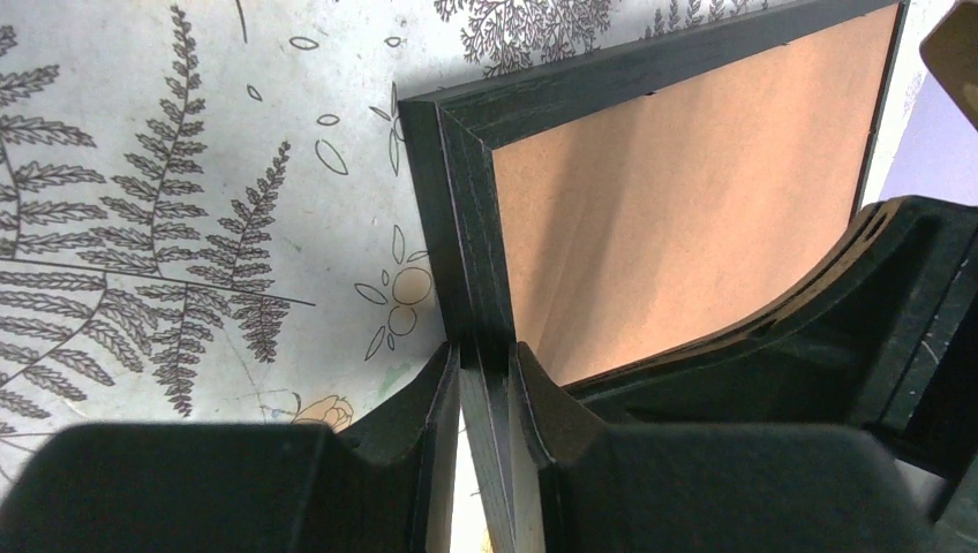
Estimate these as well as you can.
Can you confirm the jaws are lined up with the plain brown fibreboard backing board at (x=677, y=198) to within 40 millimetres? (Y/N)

N

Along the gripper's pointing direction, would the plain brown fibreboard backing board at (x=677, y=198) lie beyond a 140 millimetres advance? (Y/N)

N

